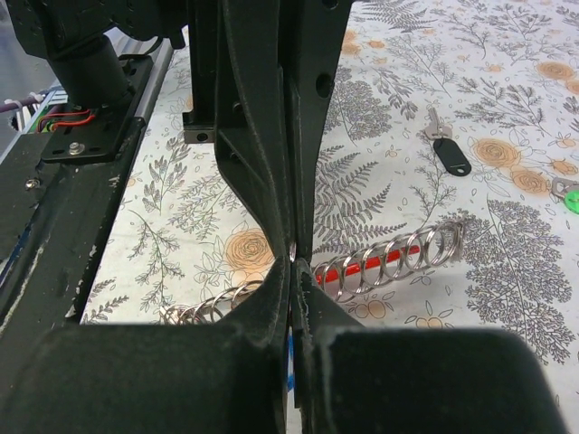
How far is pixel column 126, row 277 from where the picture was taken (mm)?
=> 252 mm
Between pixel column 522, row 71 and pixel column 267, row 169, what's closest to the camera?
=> pixel column 267, row 169
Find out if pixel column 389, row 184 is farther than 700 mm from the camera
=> no
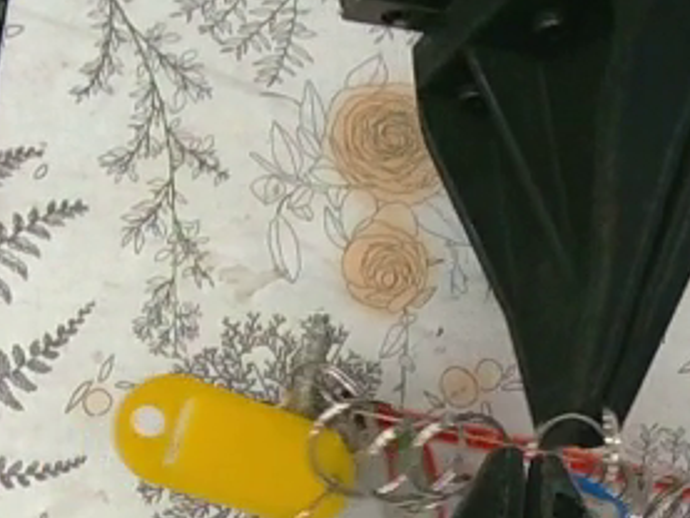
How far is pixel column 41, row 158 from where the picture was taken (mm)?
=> 298 mm
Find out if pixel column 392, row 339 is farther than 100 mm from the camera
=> yes
